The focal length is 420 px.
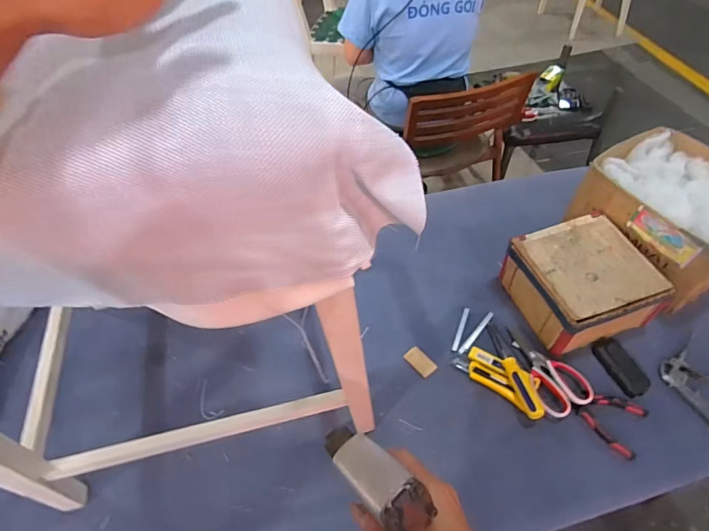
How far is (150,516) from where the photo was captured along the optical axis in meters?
0.688

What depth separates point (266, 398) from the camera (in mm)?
782

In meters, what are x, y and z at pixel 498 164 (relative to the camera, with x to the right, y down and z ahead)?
(0.639, -0.448, 1.823)

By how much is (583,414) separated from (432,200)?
55.4cm

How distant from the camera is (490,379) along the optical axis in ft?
2.523

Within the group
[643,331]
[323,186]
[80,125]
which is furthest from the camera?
[643,331]

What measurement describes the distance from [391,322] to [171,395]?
445mm

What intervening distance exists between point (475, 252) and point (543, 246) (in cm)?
23.4

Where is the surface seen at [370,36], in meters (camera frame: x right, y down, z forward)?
(0.056, -0.795, 1.448)

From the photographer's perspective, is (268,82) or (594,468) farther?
(594,468)

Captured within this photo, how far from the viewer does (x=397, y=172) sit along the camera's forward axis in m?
0.336

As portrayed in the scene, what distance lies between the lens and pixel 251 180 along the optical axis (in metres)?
0.266

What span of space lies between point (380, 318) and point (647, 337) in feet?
1.760

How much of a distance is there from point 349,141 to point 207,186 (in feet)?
0.322

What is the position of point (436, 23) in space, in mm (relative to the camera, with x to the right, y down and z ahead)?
(285, -835, 1426)

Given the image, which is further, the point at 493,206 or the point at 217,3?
the point at 493,206

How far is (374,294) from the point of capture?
85.2 centimetres

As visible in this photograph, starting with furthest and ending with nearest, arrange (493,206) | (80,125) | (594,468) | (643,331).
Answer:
1. (493,206)
2. (643,331)
3. (594,468)
4. (80,125)

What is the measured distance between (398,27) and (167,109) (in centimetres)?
139.6

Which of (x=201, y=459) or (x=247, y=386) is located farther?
(x=247, y=386)

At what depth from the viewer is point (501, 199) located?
3.585ft

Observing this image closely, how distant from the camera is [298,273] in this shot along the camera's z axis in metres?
0.327

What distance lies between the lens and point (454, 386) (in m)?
0.776
